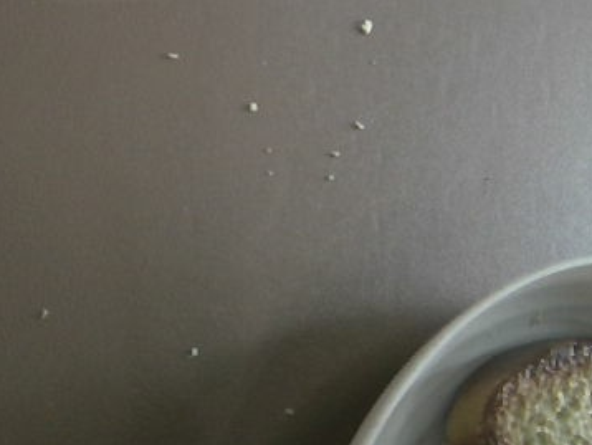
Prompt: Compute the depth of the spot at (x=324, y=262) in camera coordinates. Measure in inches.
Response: ~7.5 inches

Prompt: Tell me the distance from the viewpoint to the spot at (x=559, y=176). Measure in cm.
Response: ~23.4 centimetres

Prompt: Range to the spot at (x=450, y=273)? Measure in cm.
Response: ~20.8 centimetres

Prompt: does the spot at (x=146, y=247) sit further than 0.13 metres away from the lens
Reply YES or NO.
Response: YES

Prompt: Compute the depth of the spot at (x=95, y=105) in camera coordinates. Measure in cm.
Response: ~17.1 centimetres

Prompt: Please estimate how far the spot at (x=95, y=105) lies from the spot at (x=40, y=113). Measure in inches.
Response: ~0.5 inches

